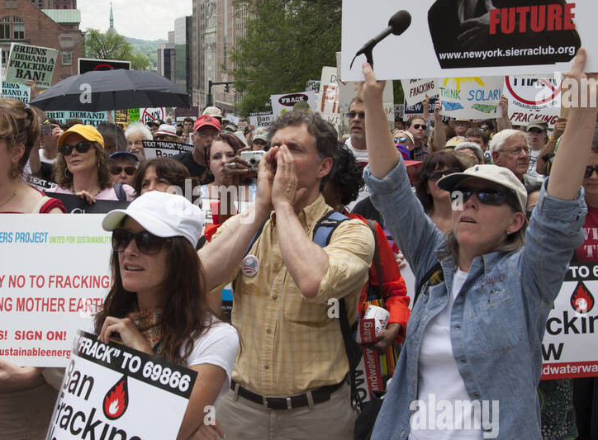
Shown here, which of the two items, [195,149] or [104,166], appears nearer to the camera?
[104,166]

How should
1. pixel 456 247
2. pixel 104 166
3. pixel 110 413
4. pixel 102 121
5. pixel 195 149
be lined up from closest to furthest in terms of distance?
1. pixel 110 413
2. pixel 456 247
3. pixel 104 166
4. pixel 195 149
5. pixel 102 121

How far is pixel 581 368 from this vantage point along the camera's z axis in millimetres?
4188

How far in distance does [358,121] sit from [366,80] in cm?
488

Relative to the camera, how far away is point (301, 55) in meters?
29.9

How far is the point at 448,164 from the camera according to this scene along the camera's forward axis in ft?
15.2

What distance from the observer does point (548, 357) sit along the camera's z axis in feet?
13.5

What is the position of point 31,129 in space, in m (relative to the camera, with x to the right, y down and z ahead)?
(-1.22, -0.42, 3.80)

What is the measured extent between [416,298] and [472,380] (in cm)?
45

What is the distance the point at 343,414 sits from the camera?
3237mm

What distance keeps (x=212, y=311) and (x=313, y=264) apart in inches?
17.0

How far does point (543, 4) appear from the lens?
11.5ft

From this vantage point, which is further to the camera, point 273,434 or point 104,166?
point 104,166

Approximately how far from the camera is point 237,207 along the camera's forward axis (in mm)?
4723

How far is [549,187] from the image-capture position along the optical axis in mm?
2667

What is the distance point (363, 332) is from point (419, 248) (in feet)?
2.36

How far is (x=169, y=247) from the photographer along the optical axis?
2.63 m

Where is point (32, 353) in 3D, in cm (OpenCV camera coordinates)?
(-105, 53, 327)

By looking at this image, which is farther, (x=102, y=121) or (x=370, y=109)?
(x=102, y=121)

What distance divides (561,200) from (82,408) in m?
1.58

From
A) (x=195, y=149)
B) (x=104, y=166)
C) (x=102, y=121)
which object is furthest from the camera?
(x=102, y=121)

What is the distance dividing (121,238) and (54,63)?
10826 millimetres

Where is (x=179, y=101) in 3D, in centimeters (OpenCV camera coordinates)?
(-148, -147, 1054)
